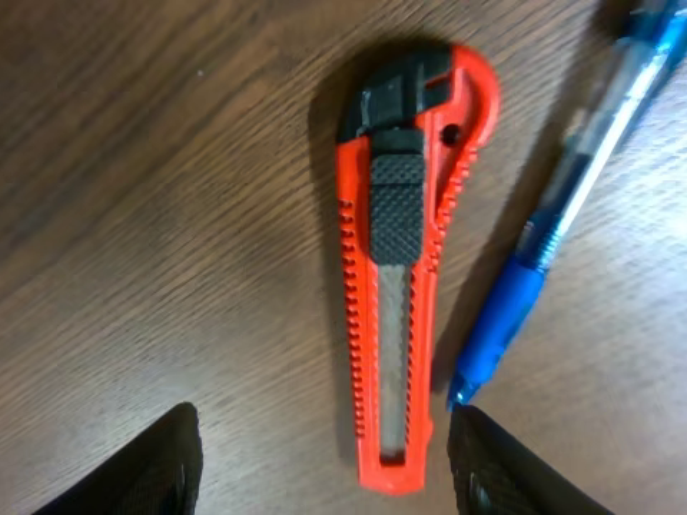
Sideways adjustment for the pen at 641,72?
My estimate is 7.1 centimetres to the right.

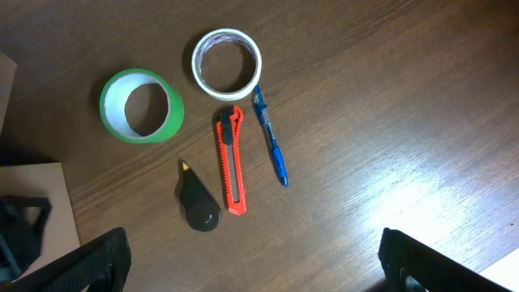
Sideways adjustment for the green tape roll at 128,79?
My estimate is 16.3 centimetres to the left.

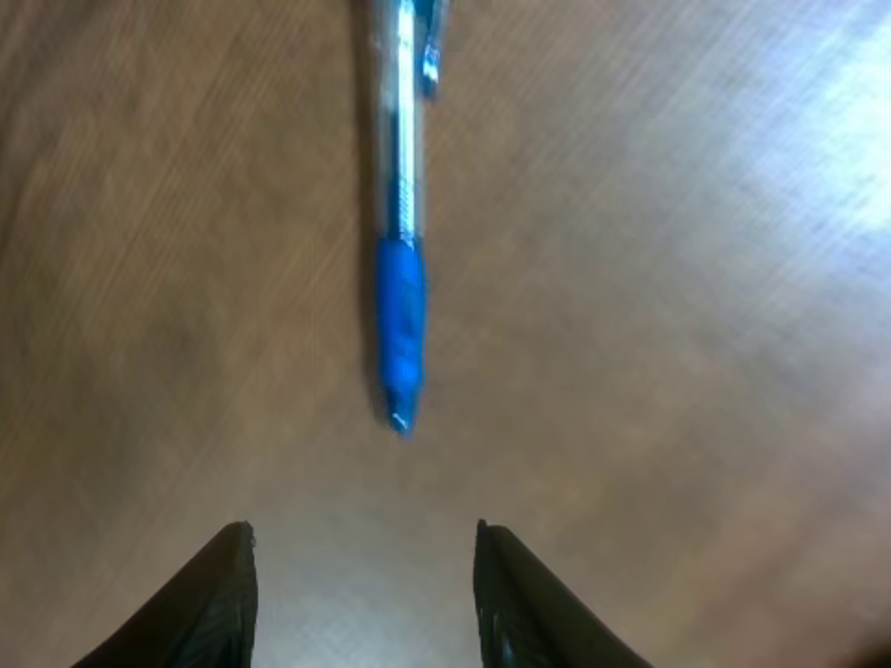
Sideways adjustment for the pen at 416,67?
My estimate is 1.1 centimetres to the right.

